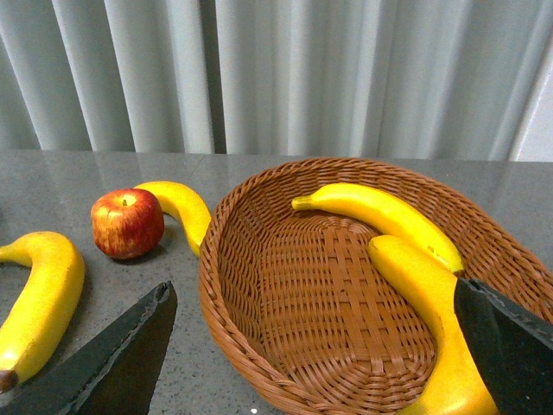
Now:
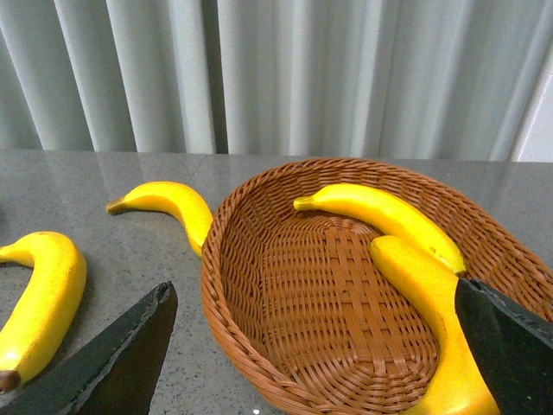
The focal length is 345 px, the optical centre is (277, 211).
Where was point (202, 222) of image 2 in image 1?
[200, 222]
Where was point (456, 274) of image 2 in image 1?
[454, 273]
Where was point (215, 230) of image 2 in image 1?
[213, 230]
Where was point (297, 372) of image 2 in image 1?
[295, 371]
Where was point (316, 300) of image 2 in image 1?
[314, 299]
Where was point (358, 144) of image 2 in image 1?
[356, 144]
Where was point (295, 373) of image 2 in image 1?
[293, 372]
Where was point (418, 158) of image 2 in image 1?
[417, 158]
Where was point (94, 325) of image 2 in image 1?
[92, 325]
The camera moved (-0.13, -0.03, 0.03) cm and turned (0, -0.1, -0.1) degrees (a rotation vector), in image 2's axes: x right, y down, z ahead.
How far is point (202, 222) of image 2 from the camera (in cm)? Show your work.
Match in image 1: (200, 222)
Lens distortion: small
Corrected for the turn = (200, 222) rotated by (0, 0.1, 0.1) degrees = (201, 222)
Shift in x = 201 - 202 = -1 px, too small to triangulate
Depth by eye ≈ 36.8 cm
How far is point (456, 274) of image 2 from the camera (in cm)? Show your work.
Match in image 1: (454, 273)
Lens distortion: small
Corrected for the turn = (454, 273) rotated by (0, 0.1, 0.1) degrees = (455, 273)
Shift in x = 455 - 456 = -1 px, too small to triangulate
Depth by eye ≈ 28.7 cm
